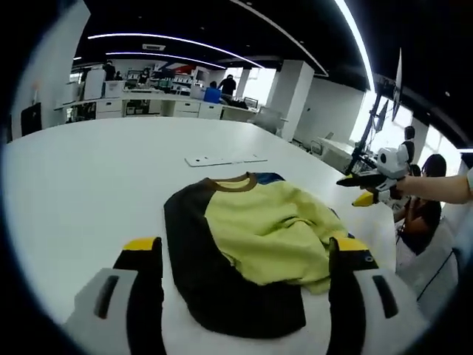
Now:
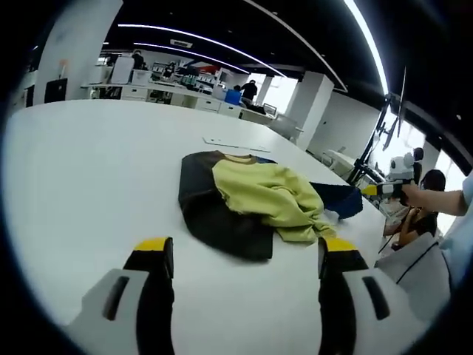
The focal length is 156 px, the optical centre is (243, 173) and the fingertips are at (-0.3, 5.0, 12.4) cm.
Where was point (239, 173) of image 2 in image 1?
[242, 210]
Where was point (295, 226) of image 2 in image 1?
[325, 277]
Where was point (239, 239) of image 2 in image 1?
[266, 319]
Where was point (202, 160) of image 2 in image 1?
[189, 203]
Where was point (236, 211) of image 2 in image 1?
[254, 282]
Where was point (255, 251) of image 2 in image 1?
[284, 323]
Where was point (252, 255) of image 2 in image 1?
[282, 330]
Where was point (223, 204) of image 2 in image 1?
[235, 273]
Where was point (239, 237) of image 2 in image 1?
[264, 316]
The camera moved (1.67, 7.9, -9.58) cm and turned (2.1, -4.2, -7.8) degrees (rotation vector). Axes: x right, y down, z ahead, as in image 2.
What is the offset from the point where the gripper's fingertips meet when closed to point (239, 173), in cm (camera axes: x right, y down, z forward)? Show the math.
In image 1: (242, 210)
Lens distortion: small
With the camera's turn undone = (242, 210) rotated by (-2.1, 4.2, 7.8) degrees = (248, 216)
Disparity in y = 216 - 173 = 43 px
Pixels from centre = 216 - 173 = 43 px
Depth = (focal length * move down - pixels from centre * move ahead) / disparity = (156 * 7.9 - 43 * (-9.58)) / 43 = (1232.4 - (-411.94)) / 43 = 1644.34 / 43 = 38.2 cm
Right of the camera = (x - centre x) * depth / focal length = (239 - 243) * 38.2 / 156 = -1.0 cm
Down from the camera = (y - centre y) * depth / focal length = (173 - 173) * 38.2 / 156 = 0.0 cm
Offset = (right, down, depth) - fingertips = (-1.0, 0.0, 38.2) - (-0.3, 5.0, 12.4) = (-0.7, -5.0, 25.8) cm
Between the fingers? no
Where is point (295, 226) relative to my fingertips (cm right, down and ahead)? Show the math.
In image 1: (325, 277)
Lens distortion: too large to triangulate
Depth ~ 24.9 cm
Right of the camera ~ 8.9 cm
Down from the camera ~ 9.1 cm
Offset = (right, down, depth) - fingertips = (8.9, 9.1, 24.9) - (-0.3, 5.0, 12.4) = (9.2, 4.1, 12.5) cm
Between the fingers? no
